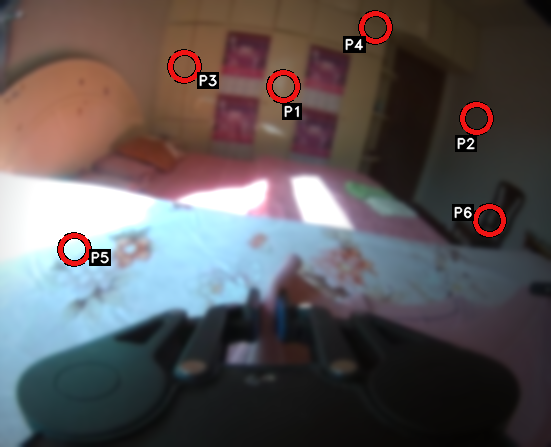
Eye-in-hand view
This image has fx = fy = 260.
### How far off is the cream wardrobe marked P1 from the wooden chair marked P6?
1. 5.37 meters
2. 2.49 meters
2. 2.49 meters

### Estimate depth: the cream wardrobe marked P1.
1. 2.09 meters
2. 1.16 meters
1. 2.09 meters

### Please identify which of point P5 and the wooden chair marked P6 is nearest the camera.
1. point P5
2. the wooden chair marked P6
1. point P5

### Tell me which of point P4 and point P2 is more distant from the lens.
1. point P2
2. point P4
1. point P2

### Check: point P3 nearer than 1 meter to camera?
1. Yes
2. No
2. No

